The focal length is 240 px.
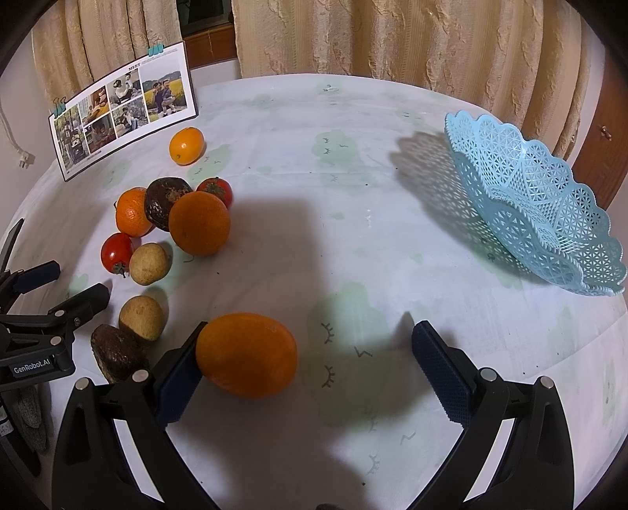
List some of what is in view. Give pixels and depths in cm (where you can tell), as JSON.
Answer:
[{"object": "blue lattice basket", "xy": [541, 204]}, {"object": "small orange fruit", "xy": [247, 355], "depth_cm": 8.2}]

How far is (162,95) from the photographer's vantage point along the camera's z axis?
263 mm

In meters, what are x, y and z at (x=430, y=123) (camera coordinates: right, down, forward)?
(0.167, -0.188, 0.270)

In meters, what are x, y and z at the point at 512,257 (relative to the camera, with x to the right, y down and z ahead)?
(0.156, 0.000, 0.138)

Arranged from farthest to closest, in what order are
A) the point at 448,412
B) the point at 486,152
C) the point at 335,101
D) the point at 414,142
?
the point at 335,101 > the point at 414,142 > the point at 486,152 > the point at 448,412

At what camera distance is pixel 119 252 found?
0.410ft

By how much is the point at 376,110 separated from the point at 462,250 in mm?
248

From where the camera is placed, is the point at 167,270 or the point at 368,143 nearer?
the point at 167,270

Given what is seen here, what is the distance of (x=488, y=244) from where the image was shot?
146 mm

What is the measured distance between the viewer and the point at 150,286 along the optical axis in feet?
0.429

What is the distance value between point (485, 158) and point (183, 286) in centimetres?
29.3

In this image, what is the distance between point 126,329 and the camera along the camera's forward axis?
93mm

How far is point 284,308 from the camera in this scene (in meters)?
0.123

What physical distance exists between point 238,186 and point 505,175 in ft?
0.898

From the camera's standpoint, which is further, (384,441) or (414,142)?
(414,142)

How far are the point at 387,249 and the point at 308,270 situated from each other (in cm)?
5.1

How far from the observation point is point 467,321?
0.372ft

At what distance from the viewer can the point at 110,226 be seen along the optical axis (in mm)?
166
